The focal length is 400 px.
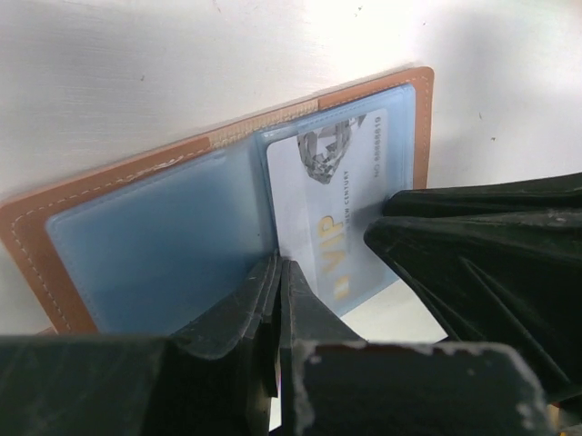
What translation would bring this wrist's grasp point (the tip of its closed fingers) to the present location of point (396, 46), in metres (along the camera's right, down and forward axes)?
(0.044, -0.085, 0.003)

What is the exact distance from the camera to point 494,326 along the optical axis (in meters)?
0.128

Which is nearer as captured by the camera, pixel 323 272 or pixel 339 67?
pixel 339 67

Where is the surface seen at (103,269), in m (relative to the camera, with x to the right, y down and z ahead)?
(-0.054, 0.015, 0.114)

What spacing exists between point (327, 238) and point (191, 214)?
0.061 m

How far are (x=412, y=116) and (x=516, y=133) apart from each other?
0.104m

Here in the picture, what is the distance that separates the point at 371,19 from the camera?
5.53 inches

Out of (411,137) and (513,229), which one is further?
(411,137)

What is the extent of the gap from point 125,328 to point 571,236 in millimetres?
136

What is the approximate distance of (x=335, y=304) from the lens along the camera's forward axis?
181 millimetres

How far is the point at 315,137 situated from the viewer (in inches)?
5.56

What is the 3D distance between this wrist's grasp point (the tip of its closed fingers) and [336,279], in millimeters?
35

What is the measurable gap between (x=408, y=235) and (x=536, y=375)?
5.9 cm

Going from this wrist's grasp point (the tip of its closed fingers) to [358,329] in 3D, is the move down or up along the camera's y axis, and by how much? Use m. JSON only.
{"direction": "down", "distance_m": 0.041}

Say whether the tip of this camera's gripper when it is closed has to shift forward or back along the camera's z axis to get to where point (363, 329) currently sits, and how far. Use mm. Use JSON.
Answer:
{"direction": "forward", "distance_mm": 61}

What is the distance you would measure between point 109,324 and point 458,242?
0.374ft

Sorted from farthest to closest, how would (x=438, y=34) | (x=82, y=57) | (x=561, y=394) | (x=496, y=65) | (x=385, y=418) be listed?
1. (x=496, y=65)
2. (x=438, y=34)
3. (x=561, y=394)
4. (x=82, y=57)
5. (x=385, y=418)

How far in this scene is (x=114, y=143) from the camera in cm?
10.6

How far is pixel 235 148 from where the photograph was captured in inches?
4.98

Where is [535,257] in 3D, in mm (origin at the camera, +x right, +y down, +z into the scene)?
(71, 12, 113)

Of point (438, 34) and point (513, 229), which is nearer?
point (513, 229)

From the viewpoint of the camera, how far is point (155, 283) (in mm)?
125

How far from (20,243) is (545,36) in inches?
10.11

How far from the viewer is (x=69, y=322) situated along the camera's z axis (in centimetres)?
11.2

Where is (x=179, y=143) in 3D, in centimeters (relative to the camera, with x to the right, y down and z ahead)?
(-3.3, -2.2, 11.6)

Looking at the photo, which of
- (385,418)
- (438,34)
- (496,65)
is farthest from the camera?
(496,65)

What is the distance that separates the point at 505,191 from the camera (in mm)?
146
